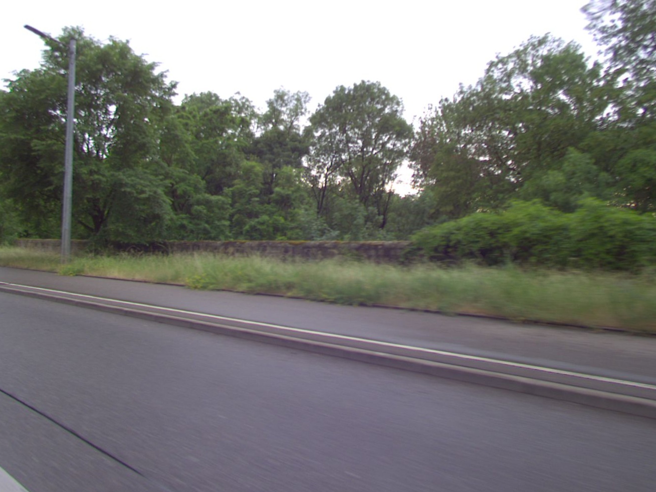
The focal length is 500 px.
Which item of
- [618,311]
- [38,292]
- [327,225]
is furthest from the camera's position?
[327,225]

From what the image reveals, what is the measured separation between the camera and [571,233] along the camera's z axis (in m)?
11.4

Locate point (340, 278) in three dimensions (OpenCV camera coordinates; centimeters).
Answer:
(25, 64, 1033)

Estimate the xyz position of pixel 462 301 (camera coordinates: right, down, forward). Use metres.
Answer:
(2.17, 0.86, 8.18)

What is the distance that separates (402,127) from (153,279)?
30674mm

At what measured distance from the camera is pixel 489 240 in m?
12.5

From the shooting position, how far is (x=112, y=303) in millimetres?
9847

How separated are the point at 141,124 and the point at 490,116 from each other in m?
19.4

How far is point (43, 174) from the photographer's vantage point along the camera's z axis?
22195 mm

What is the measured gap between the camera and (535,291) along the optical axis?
327 inches

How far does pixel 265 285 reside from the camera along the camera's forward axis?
11064 millimetres

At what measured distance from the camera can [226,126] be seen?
3804cm

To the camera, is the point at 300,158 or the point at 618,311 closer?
the point at 618,311

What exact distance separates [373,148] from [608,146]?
24.4 metres

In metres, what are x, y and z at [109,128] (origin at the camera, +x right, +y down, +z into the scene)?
(-9.98, -5.17, 22.09)

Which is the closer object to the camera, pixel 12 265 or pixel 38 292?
pixel 38 292

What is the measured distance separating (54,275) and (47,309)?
7960mm

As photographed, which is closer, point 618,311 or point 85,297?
point 618,311

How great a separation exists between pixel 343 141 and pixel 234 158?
1262cm

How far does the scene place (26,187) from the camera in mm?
23482

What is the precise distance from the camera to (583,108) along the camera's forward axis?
2302cm

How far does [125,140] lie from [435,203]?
654 inches

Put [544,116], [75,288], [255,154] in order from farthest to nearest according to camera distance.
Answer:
[255,154] > [544,116] > [75,288]
